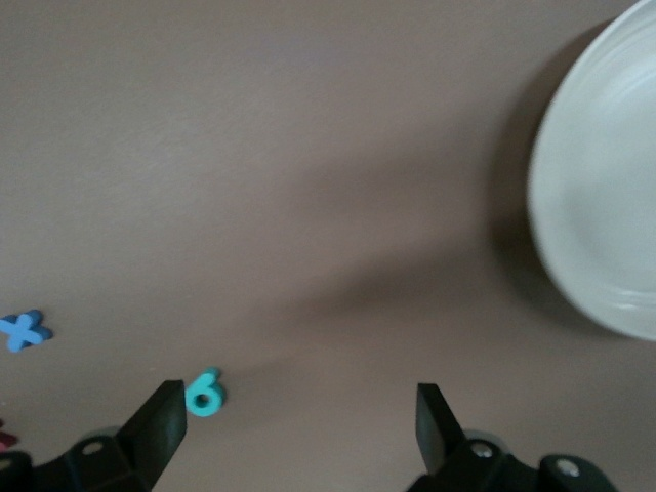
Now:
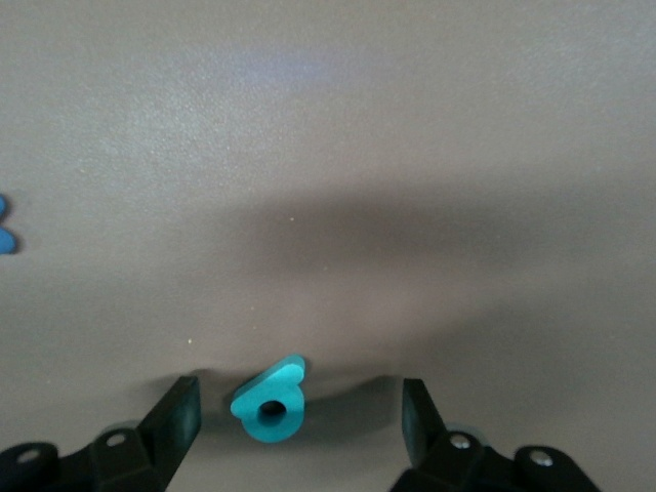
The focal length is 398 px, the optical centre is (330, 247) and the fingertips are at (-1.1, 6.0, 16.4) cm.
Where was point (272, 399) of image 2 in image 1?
[201, 393]
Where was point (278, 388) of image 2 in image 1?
[202, 387]
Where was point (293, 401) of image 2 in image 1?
[213, 393]
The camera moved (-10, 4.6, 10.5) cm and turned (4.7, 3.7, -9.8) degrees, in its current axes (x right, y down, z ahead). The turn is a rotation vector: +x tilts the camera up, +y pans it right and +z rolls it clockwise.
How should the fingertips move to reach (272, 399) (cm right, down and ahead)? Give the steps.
Match in image 1: (201, 393)
Lens distortion: small
Corrected for the turn = (201, 393) rotated by (-4.7, -3.7, 9.8) degrees = (140, 407)
Shift in x = 140 - 272 = -132 px
Pixels from centre = 140 - 330 = -190 px
Depth = (focal length * move right - pixels from centre * move ahead) / shift = (398 * (-10) - (-190) * 10.5) / (-132) = (-3980 - (-1995)) / (-132) = -1985 / (-132) = 15.0 cm
Right of the camera = (x - centre x) * depth / focal length = (272 - 330) * 15.0 / 398 = -2.2 cm
Down from the camera = (y - centre y) * depth / focal length = (399 - 247) * 15.0 / 398 = 5.7 cm
Offset = (right, down, depth) - fingertips = (-2.2, 5.7, 15.0) - (-1.1, 6.0, 16.4) = (-1.1, -0.3, -1.4) cm
Between the fingers? yes
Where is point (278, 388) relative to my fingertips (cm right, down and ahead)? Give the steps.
Match in image 1: (202, 387)
Lens distortion: small
Corrected for the turn = (202, 387) rotated by (-4.7, -3.7, 9.8) degrees = (142, 401)
Shift in x = 142 - 278 = -136 px
Pixels from centre = 142 - 330 = -188 px
Depth = (focal length * move right - pixels from centre * move ahead) / shift = (398 * (-10) - (-188) * 10.5) / (-136) = (-3980 - (-1974)) / (-136) = -2006 / (-136) = 14.8 cm
Right of the camera = (x - centre x) * depth / focal length = (278 - 330) * 14.8 / 398 = -1.9 cm
Down from the camera = (y - centre y) * depth / focal length = (388 - 247) * 14.8 / 398 = 5.2 cm
Offset = (right, down, depth) - fingertips = (-1.9, 5.2, 14.8) - (-1.1, 6.0, 16.4) = (-0.8, -0.8, -1.6) cm
Between the fingers? yes
